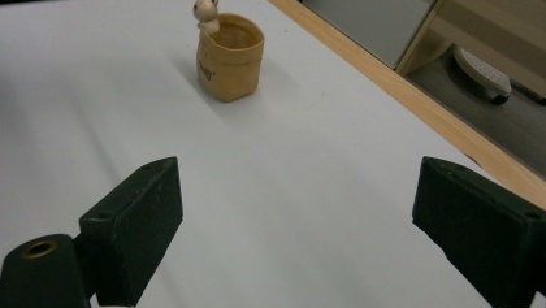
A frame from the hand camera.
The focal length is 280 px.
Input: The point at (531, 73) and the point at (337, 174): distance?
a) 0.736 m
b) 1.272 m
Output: b
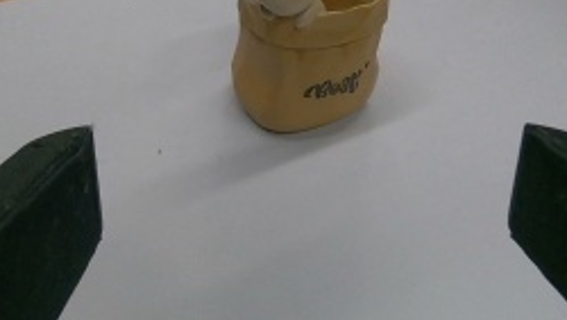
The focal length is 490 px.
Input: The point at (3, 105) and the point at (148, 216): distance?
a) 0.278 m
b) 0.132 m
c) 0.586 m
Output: b
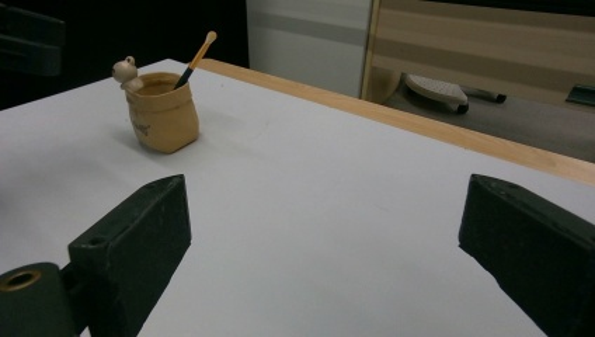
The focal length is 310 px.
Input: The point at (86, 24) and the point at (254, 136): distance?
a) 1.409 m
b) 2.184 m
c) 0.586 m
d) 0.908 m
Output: d
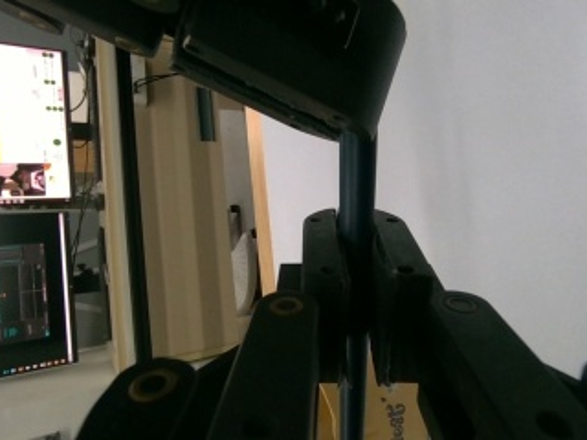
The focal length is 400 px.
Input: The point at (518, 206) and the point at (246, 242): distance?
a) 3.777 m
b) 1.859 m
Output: b
